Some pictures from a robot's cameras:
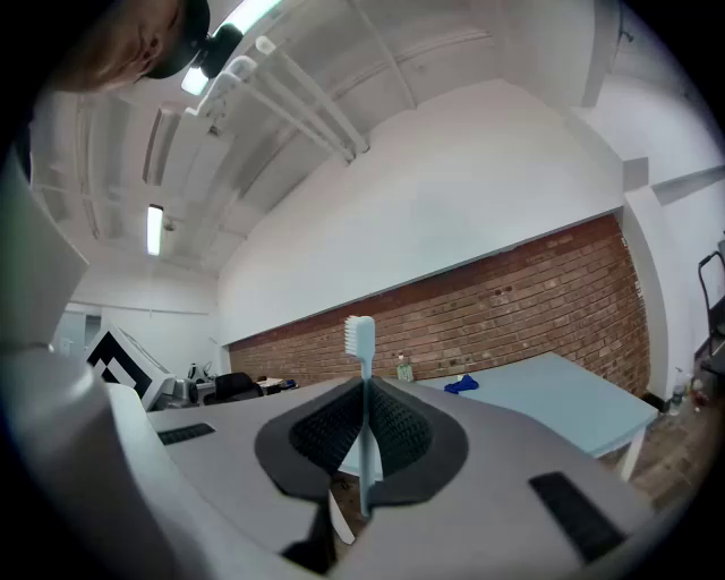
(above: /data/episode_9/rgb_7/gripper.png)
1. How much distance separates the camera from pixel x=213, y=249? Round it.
Approximately 2.5 m.
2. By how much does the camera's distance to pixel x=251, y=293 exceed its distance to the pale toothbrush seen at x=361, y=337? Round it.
Approximately 2.1 m.
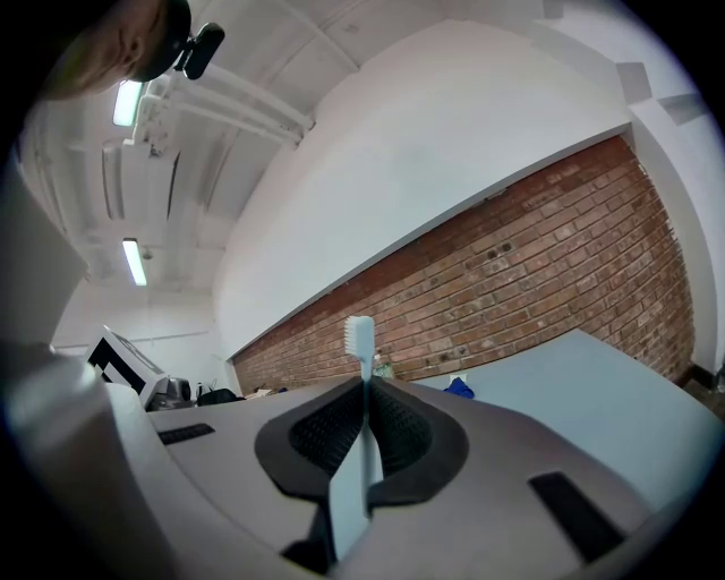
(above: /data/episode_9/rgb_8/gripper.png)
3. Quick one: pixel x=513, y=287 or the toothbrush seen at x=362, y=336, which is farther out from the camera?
Pixel x=513, y=287.
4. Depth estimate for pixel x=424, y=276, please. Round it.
Approximately 0.8 m.
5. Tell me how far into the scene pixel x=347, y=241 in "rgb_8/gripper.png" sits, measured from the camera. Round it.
Approximately 0.9 m.
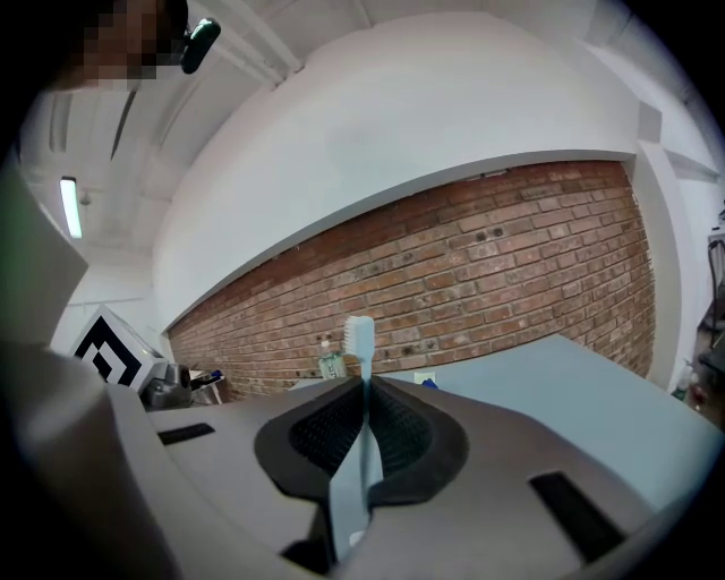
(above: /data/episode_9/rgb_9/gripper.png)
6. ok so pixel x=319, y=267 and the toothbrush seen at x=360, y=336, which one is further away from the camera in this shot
Pixel x=319, y=267.
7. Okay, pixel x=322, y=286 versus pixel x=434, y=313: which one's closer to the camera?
Pixel x=434, y=313.
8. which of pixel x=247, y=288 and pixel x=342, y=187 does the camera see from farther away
Pixel x=247, y=288.
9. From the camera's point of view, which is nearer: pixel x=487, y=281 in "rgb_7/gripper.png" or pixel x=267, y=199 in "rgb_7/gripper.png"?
Pixel x=487, y=281 in "rgb_7/gripper.png".
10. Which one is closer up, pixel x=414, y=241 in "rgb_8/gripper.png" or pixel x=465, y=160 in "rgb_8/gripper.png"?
Pixel x=465, y=160 in "rgb_8/gripper.png".
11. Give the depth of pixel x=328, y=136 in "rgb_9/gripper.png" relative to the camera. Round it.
Approximately 0.6 m.
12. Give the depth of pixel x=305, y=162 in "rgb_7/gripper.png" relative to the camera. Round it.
Approximately 1.7 m.
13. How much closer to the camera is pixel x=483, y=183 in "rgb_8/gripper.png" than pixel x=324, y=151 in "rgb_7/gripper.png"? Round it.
1.1 m.
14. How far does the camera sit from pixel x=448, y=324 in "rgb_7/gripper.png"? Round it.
Approximately 1.1 m.
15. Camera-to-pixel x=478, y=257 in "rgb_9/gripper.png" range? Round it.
Approximately 0.6 m.
